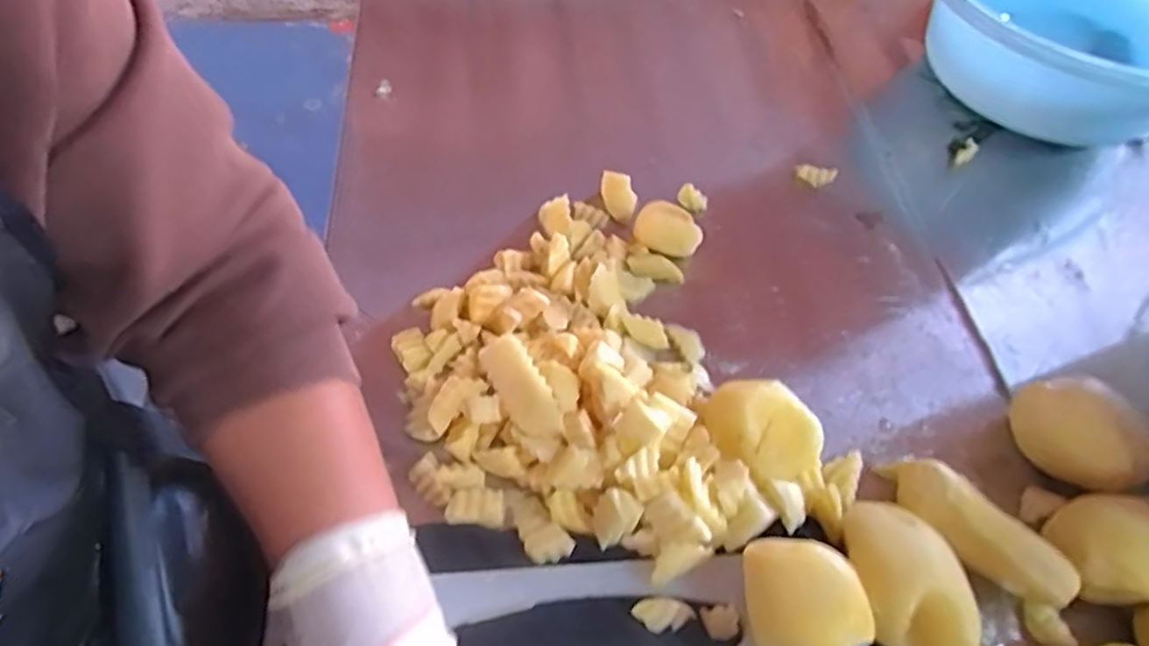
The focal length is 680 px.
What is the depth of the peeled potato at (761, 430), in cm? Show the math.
Edge pixels: (706, 428), (822, 428)
Actual size ≈ 6.9 cm
Size in pixels = 822 - 706 = 116 px
Depth = focal length × actual size / size in pixels = 680 × 6.9 / 116 = 40.4 cm
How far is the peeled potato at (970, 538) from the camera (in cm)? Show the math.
Edge pixels: (889, 463), (1070, 602)
Actual size ≈ 12.7 cm
Size in pixels = √((1070 - 889)² + (602 - 463)²) = 228 px
Depth = focal length × actual size / size in pixels = 680 × 12.7 / 228 = 37.9 cm
